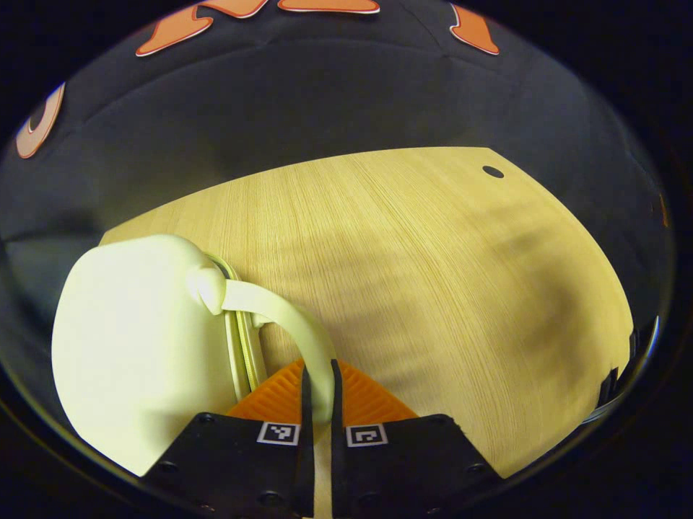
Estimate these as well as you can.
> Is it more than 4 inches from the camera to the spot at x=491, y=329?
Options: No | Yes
Yes
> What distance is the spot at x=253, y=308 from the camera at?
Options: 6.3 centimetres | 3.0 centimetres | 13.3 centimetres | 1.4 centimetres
13.3 centimetres
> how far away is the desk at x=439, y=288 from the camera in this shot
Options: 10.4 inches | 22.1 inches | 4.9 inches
10.4 inches
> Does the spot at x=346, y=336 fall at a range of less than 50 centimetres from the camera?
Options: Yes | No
Yes
